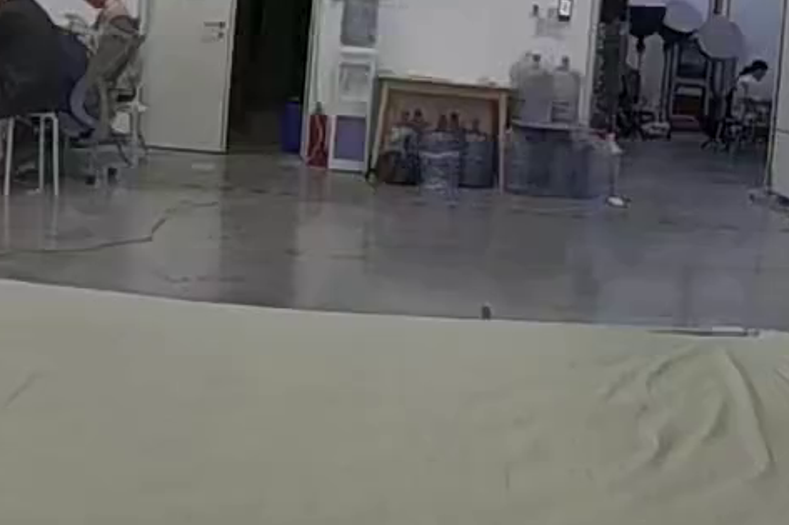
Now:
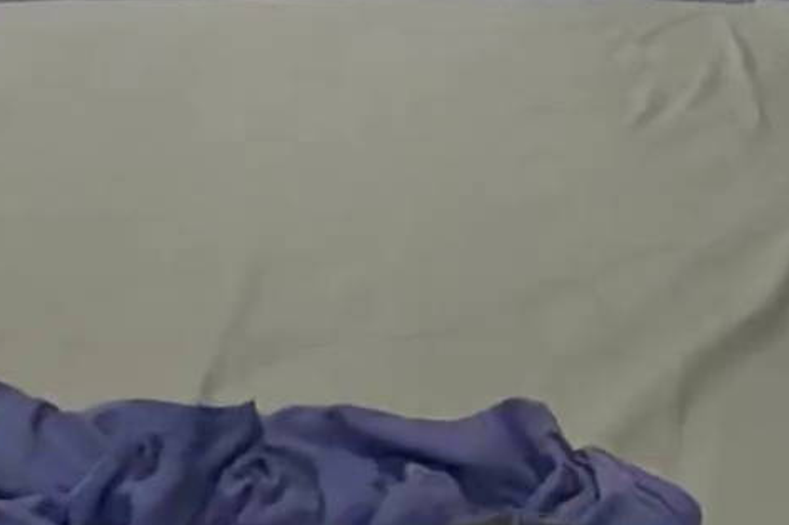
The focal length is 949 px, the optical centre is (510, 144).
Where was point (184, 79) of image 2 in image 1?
[207, 390]
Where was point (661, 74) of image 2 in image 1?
[671, 413]
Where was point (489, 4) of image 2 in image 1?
[502, 333]
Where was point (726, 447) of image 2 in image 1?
out of view
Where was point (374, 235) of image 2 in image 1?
out of view
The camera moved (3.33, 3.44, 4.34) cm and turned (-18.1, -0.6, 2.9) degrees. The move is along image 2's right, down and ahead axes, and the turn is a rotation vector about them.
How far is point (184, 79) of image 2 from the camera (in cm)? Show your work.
In image 1: (207, 390)
Lens distortion: too large to triangulate
Depth by eye ≈ 94.5 cm
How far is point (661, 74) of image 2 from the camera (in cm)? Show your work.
In image 1: (671, 413)
Lens distortion: too large to triangulate
Depth by eye ≈ 101.6 cm
